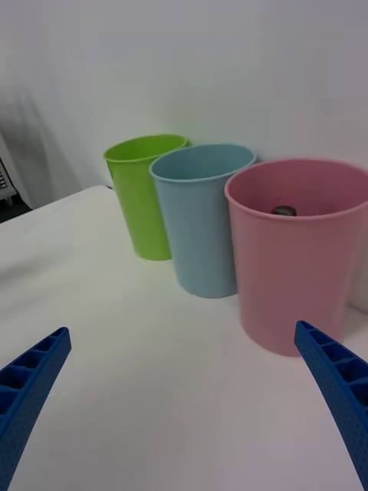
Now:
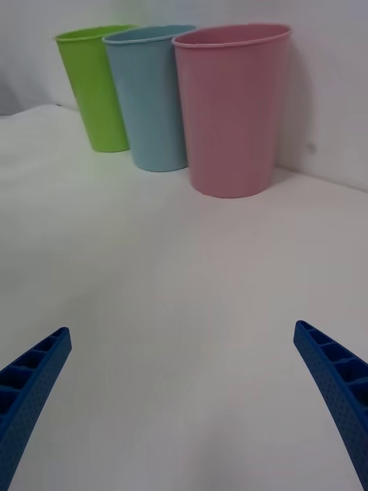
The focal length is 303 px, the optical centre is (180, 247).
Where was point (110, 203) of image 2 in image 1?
[148, 343]
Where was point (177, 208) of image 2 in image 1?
[224, 363]
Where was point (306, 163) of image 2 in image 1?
out of view
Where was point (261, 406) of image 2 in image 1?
out of view
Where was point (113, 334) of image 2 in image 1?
out of view
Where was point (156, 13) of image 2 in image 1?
[210, 129]
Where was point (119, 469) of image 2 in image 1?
out of view
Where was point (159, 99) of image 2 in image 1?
[209, 232]
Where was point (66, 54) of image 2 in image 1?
[114, 172]
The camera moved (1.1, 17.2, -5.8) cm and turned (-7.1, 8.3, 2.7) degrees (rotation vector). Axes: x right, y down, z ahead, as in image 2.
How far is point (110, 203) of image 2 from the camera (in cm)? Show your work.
In image 1: (148, 343)
Lens distortion: small
Corrected for the turn = (148, 343) rotated by (7.1, -8.3, -2.7) degrees = (108, 307)
Disparity in y = 307 - 203 = 104 px
Pixels from centre = 307 - 247 = 60 px
Depth = (focal length * move down - pixels from centre * move ahead) / disparity = (303 * 17.2 - 60 * (-5.8)) / 104 = (5211.6 - (-348)) / 104 = 5559.6 / 104 = 53.5 cm
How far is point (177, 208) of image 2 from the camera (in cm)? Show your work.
In image 1: (224, 363)
Lens distortion: small
Corrected for the turn = (224, 363) rotated by (7.1, -8.3, -2.7) degrees = (183, 320)
Disparity in y = 320 - 208 = 112 px
Pixels from centre = 320 - 247 = 73 px
Depth = (focal length * move down - pixels from centre * move ahead) / disparity = (303 * 17.2 - 73 * (-5.8)) / 112 = (5211.6 - (-423.4)) / 112 = 5635 / 112 = 50.3 cm
